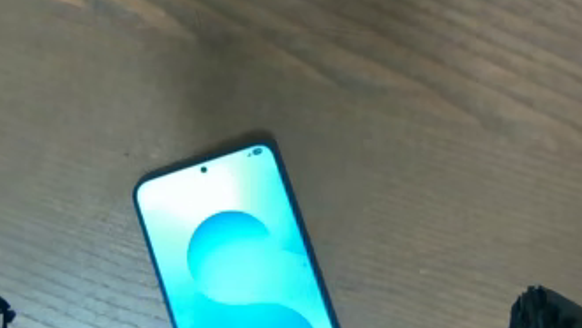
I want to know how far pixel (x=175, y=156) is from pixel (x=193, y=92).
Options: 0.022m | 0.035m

0.035m

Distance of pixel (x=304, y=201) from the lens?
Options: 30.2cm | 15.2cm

30.2cm

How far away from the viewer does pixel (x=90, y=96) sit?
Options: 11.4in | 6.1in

11.4in

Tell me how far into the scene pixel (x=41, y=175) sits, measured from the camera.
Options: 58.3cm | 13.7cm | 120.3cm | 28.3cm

28.3cm

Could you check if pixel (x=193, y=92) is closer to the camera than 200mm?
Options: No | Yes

No

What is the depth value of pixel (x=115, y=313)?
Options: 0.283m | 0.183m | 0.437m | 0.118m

0.283m

